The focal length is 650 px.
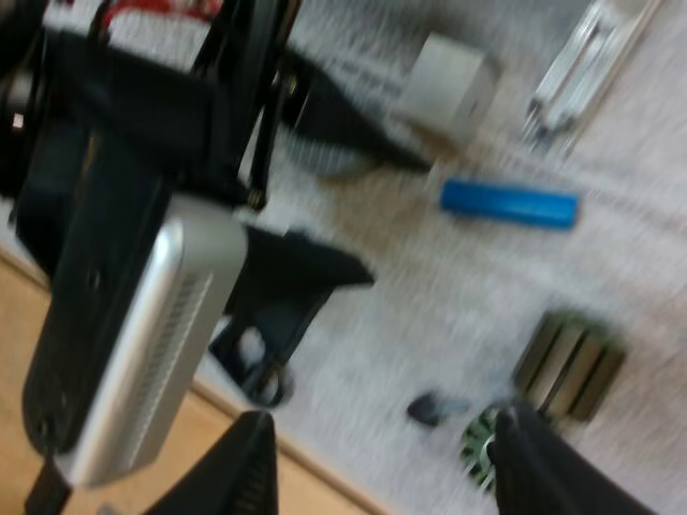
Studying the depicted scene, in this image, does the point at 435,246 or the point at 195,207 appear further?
the point at 435,246

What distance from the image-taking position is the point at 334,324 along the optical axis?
0.37m

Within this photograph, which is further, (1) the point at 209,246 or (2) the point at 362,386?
(2) the point at 362,386

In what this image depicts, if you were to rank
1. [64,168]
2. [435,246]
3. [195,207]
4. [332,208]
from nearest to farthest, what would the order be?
[195,207]
[64,168]
[435,246]
[332,208]

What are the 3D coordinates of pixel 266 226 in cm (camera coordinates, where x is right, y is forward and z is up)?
(-5.1, 38.8, 2.5)

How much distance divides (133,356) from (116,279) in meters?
0.02

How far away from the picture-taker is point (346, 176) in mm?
358

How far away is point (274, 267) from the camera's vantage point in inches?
9.00

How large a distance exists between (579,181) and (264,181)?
0.579 ft

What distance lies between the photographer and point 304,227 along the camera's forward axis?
1.241 feet

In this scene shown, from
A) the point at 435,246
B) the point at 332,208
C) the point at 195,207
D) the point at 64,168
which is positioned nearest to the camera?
the point at 195,207

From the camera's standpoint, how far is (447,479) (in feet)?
1.13

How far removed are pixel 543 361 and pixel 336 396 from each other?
12.5cm

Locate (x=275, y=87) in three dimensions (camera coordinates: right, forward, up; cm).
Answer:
(-2.4, 20.8, 5.8)

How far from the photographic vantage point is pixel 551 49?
1.074 ft

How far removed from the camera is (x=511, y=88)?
33.5 cm

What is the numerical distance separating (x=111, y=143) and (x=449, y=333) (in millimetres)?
233

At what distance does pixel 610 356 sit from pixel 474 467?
78 millimetres

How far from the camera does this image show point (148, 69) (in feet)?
0.59

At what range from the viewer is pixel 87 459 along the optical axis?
16.2 cm

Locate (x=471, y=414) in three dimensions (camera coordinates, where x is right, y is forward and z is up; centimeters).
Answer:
(6.2, 34.0, -7.6)

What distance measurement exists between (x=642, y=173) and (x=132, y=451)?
255 millimetres

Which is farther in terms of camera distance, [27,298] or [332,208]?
[27,298]
